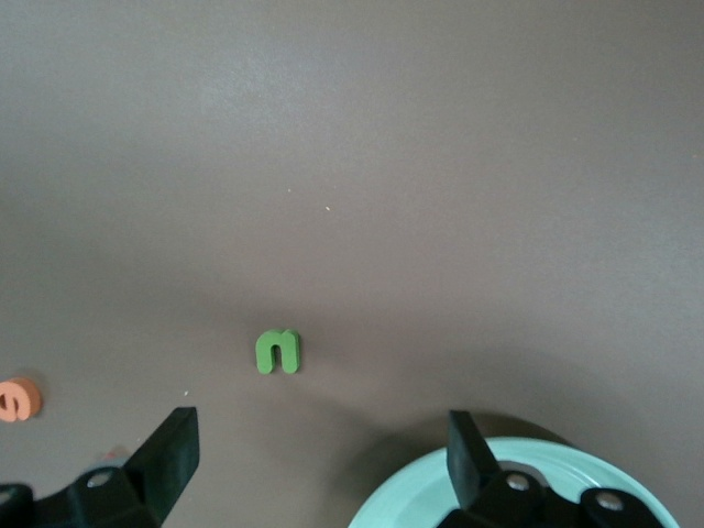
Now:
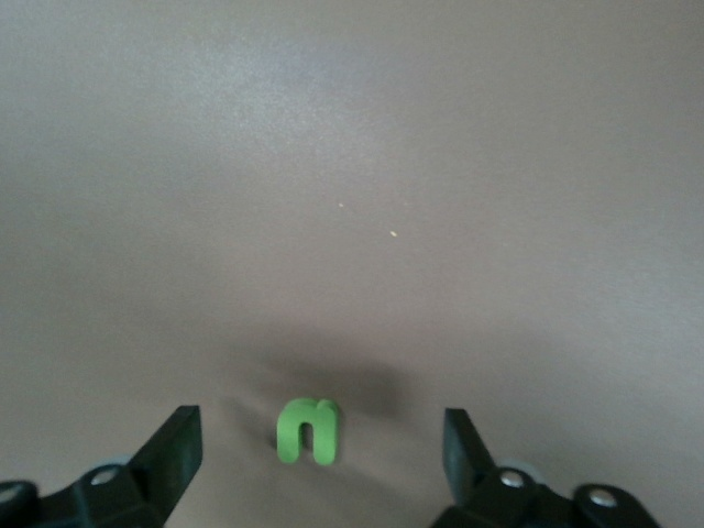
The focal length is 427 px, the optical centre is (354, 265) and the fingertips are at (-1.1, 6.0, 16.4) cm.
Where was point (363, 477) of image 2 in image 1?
[319, 381]
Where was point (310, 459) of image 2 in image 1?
[280, 369]
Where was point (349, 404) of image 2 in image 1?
[307, 331]
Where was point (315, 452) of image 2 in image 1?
[283, 365]
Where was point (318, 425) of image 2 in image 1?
[284, 346]
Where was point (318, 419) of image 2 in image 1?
[284, 342]
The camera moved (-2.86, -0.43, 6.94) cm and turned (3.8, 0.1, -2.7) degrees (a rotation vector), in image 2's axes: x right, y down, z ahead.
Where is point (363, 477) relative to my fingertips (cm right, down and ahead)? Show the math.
Match in image 1: (319, 381)
Lens distortion: small
Without the rotation = (319, 381) rotated by (-3.8, -0.1, 2.7) degrees = (311, 410)
Parallax in y = 410 - 477 = -67 px
Pixels from centre = 410 - 265 = 145 px
Depth = (focal length · move down - pixels from centre · move ahead) / parallax = (427 · (-0.43) - 145 · 6.94) / (-67) = (-183.61 - 1006.3) / (-67) = -1189.91 / (-67) = 17.8 cm
Right of the camera = (x - centre x) · depth / focal length = (363 - 354) · 17.8 / 427 = 0.4 cm
Down from the camera = (y - centre y) · depth / focal length = (477 - 265) · 17.8 / 427 = 8.8 cm
From the fingertips = (right, down, depth) - fingertips = (0.4, 8.8, 17.8) - (-1.1, 6.0, 16.4) = (1.5, 2.8, 1.4) cm
Would the fingertips close on that exact spot? no
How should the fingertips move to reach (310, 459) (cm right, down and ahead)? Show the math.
Match in image 1: (280, 369)
Lens distortion: small
Without the rotation = (280, 369) rotated by (-3.8, -0.1, 2.7) degrees = (272, 396)
Parallax in y = 396 - 459 = -63 px
Pixels from centre = 396 - 265 = 131 px
Depth = (focal length · move down - pixels from centre · move ahead) / parallax = (427 · (-0.43) - 131 · 6.94) / (-63) = (-183.61 - 909.14) / (-63) = -1092.75 / (-63) = 17.3 cm
Right of the camera = (x - centre x) · depth / focal length = (310 - 354) · 17.3 / 427 = -1.8 cm
Down from the camera = (y - centre y) · depth / focal length = (459 - 265) · 17.3 / 427 = 7.9 cm
From the fingertips = (right, down, depth) - fingertips = (-1.8, 7.9, 17.3) - (-1.1, 6.0, 16.4) = (-0.7, 1.9, 0.9) cm
Would the fingertips close on that exact spot? no
